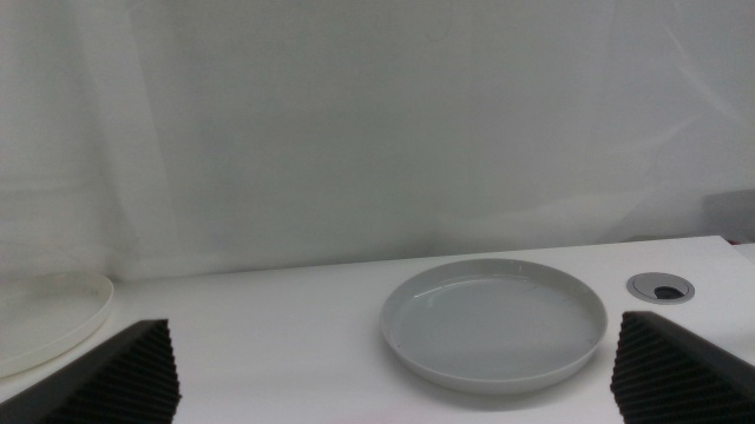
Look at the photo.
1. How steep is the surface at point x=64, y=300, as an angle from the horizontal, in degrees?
4
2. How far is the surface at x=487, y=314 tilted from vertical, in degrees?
89
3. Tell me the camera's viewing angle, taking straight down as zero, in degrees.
69
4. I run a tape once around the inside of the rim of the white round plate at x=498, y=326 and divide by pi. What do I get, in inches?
7
